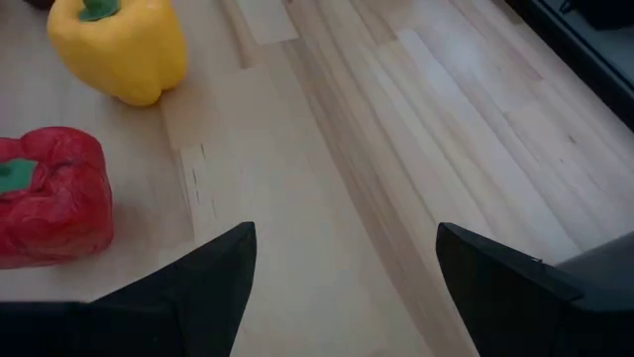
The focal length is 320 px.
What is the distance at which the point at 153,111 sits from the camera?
25.5 centimetres

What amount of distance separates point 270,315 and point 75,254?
11.2 centimetres

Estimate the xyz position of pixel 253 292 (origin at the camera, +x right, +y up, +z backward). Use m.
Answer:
(-0.041, -0.069, -0.200)

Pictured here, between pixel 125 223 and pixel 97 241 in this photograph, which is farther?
pixel 125 223

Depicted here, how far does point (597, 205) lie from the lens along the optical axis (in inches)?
9.94

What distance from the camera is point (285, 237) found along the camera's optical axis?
0.218 m

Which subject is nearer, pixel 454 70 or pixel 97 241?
pixel 97 241

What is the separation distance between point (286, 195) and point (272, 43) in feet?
0.518

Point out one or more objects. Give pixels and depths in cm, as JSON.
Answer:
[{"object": "yellow pepper", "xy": [122, 47], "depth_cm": 20.0}]

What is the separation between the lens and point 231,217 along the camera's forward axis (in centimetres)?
22.1

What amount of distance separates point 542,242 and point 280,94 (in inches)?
9.14

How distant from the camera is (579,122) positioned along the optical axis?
29.2cm

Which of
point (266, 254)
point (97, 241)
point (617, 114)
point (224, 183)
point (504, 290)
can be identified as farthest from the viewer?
point (617, 114)

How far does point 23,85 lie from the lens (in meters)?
0.254

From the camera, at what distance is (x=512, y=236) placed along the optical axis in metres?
0.233

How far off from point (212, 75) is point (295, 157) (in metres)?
0.108

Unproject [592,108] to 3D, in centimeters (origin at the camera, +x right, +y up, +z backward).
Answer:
(25.9, 6.8, -30.2)

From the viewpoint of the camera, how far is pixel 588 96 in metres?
0.309
